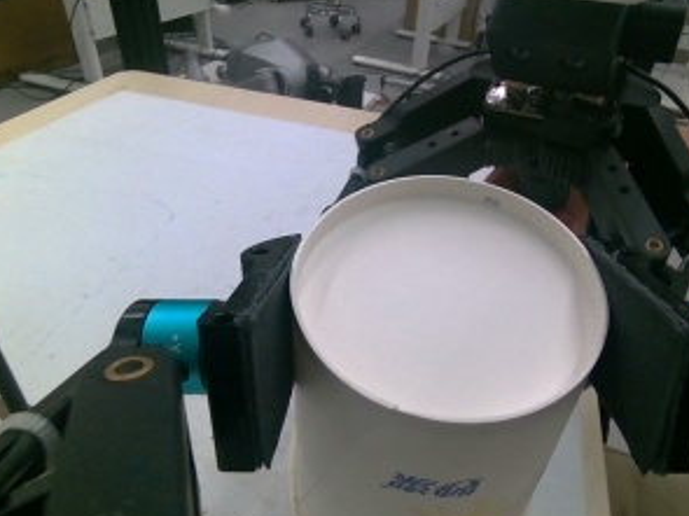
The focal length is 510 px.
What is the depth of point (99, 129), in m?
0.49
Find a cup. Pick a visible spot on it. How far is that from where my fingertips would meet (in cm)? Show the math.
Where the fingertips would meet: at (437, 277), depth ≈ 11.2 cm
Cup: at (444, 286), depth ≈ 9.5 cm
Forward = object depth − fingertip depth = 9.5 − 11.2 = -1.7 cm
Right of the fingertips ≈ 0.0 cm
Down from the fingertips ≈ 0.1 cm
Distance = √(forward² + right² + down²) = √((-1.7)² + 0.0² + 0.1²) = 1.7 cm
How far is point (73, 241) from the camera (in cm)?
35.5
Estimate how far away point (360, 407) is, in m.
0.08
